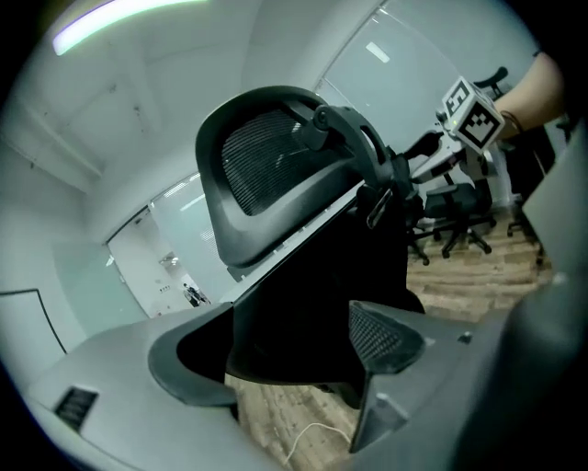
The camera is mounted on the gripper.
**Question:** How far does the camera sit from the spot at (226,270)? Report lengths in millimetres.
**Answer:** 1763

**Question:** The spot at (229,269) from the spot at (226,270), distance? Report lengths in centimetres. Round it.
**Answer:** 7

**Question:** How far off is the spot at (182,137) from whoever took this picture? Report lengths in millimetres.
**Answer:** 1674

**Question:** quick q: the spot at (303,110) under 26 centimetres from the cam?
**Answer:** Yes.

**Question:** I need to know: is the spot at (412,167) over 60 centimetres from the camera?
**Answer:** Yes.

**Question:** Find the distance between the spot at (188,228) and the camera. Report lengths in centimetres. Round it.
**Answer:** 164

